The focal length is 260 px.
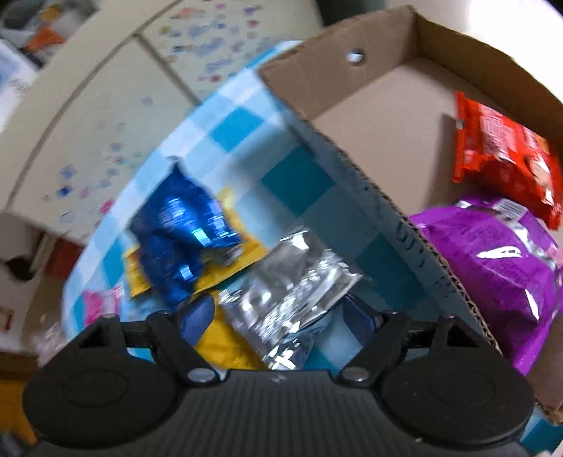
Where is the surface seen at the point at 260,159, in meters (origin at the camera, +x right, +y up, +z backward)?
(-0.017, 0.074, -0.242)

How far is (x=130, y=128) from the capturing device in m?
0.268

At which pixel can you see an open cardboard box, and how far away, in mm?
(369, 190), 134 mm

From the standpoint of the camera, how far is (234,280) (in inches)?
8.12

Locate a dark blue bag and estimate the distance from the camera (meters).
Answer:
(179, 225), 0.170 meters

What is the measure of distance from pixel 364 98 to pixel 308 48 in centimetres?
7.5

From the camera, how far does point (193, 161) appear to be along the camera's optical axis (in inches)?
10.90

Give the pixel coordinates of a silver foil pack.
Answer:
(289, 292)

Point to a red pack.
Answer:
(500, 155)

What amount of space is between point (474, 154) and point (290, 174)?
0.152 meters

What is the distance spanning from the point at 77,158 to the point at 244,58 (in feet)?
0.848

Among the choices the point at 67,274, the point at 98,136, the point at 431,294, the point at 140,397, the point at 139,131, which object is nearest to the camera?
the point at 140,397

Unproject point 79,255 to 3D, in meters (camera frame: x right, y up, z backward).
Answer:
(-0.454, -0.042, -0.473)

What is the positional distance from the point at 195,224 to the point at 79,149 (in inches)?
8.41

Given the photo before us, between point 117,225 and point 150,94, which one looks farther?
point 117,225

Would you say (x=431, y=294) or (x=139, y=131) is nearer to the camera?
(x=431, y=294)

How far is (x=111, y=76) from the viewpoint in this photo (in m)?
0.207

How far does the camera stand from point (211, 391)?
0.050 metres

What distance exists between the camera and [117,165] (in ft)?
0.939

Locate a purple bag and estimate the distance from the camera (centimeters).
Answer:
(500, 267), 9.5 centimeters

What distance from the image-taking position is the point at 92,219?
301 mm

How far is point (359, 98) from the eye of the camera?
21.4 centimetres
